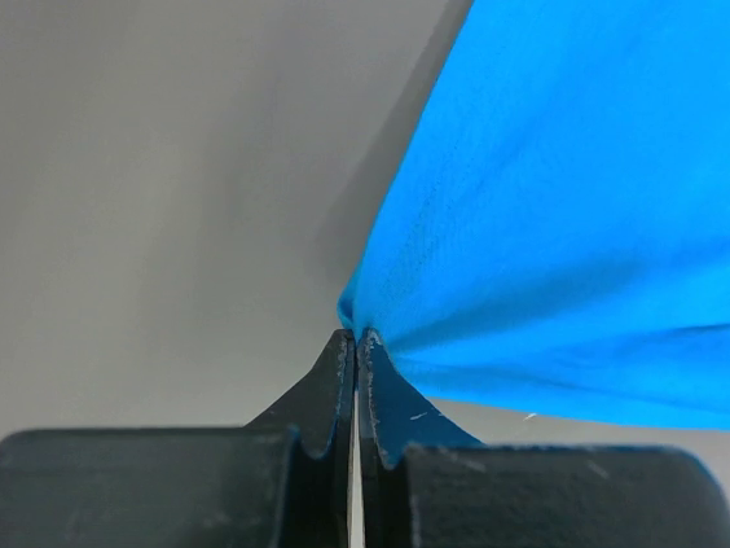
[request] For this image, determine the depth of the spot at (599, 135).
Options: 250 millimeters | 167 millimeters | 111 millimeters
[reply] 167 millimeters
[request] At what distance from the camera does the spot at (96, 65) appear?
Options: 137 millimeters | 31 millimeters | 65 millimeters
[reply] 137 millimeters
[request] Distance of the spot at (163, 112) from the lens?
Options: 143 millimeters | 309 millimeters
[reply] 143 millimeters
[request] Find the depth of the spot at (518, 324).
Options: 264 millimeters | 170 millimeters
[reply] 170 millimeters
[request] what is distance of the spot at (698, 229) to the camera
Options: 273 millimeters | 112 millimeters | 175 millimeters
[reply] 175 millimeters
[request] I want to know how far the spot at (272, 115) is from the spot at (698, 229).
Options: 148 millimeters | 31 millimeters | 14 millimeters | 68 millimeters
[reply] 148 millimeters
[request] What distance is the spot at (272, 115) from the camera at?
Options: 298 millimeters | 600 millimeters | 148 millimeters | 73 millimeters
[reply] 148 millimeters
